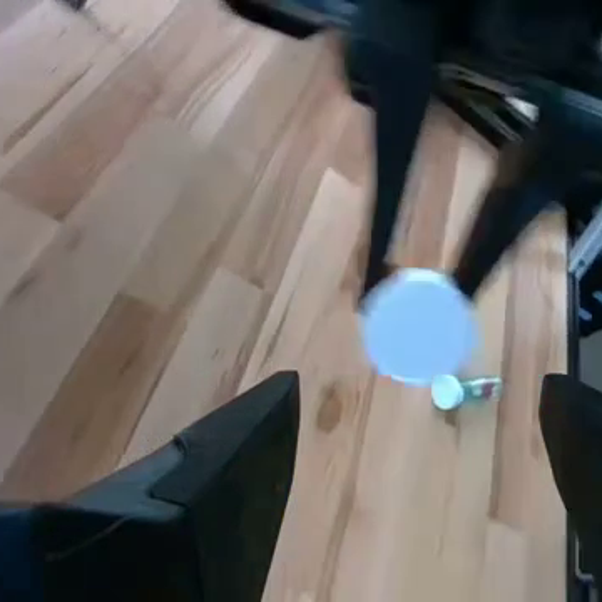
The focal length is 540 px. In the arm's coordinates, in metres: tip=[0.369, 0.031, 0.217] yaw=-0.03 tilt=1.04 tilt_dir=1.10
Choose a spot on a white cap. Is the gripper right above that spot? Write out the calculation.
White cap: pixel (417, 326)
Going straight down, the gripper lands at: (133, 538)
Offset right in the image ≈ 0.007 m
Offset up in the image ≈ 0.025 m
Image right, in the arm's axes = (cos(yaw), sin(yaw)) = (cos(-0.03), sin(-0.03)) = (1.000, -0.030)
Image up, in the arm's axes = (-sin(yaw), cos(yaw)) = (0.030, 1.000)
Move = offset right · image right + offset up · image up = 0.007 · (1.000, -0.030) + 0.025 · (0.030, 1.000) = (0.008, 0.025) m
New position = tip + move = (0.369, 0.031) + (0.008, 0.025) = (0.377, 0.056) m
Distance to move = √(0.008² + 0.025²) = 0.026 m
Lined up (within 0.02 m)? 0.026 ≥ 0.02, so no
